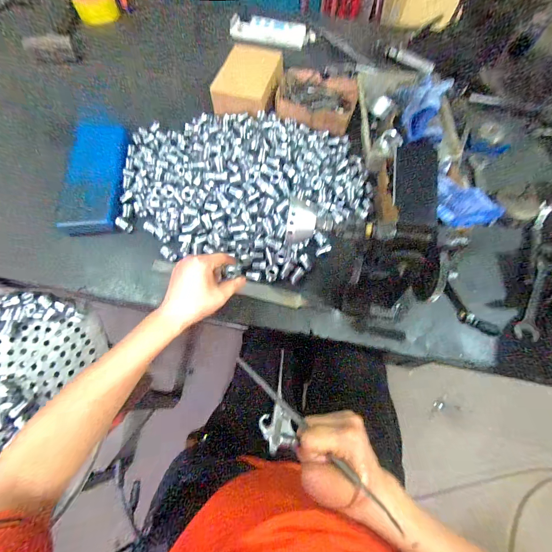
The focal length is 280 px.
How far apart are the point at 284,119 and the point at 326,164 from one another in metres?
0.15

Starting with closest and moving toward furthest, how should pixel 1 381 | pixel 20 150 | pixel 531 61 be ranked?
pixel 1 381
pixel 20 150
pixel 531 61

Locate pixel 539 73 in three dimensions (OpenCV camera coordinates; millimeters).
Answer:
(586, -451, 614)

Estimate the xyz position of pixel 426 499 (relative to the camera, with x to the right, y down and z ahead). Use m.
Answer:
(0.517, 0.768, 0.953)

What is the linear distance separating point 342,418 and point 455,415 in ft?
3.10

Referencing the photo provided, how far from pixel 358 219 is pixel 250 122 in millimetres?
322

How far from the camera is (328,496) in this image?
0.760 feet

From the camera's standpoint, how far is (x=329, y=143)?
0.57 metres

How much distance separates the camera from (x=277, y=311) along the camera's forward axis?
1.462 feet

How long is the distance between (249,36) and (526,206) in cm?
80.3

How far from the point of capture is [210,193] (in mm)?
486

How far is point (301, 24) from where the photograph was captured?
2.463 feet

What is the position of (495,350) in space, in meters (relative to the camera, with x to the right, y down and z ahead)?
(0.332, 0.113, 0.420)

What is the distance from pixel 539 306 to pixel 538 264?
0.07 meters

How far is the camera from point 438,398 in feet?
3.19

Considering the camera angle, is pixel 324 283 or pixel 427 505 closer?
pixel 324 283

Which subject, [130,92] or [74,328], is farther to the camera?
[130,92]

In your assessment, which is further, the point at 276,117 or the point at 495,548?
the point at 495,548

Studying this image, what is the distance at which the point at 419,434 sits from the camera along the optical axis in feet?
3.30

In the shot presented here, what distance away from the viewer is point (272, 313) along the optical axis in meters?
0.45

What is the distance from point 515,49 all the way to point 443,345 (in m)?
0.74

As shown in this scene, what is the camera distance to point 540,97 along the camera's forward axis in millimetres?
619

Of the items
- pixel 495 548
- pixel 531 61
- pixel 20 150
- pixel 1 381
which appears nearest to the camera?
pixel 1 381
